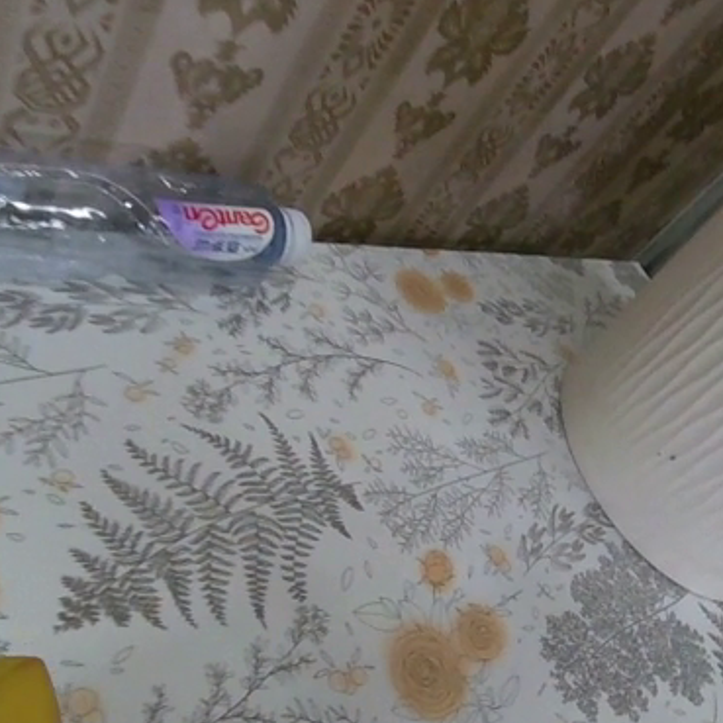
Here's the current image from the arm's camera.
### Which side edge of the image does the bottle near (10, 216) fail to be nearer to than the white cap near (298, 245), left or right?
right

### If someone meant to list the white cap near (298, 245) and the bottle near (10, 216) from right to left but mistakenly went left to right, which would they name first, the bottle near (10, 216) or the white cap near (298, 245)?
the bottle

